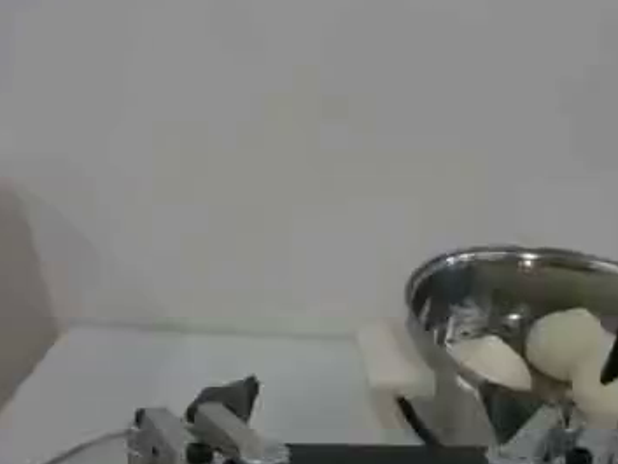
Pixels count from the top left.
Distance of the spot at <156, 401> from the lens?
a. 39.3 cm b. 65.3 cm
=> b
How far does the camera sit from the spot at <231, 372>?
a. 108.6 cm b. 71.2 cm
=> b
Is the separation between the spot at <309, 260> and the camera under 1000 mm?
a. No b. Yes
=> b
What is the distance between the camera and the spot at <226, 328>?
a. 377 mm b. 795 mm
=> b
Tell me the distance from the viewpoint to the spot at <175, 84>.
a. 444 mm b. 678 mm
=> b
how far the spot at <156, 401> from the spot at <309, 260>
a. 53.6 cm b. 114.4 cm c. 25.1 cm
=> c
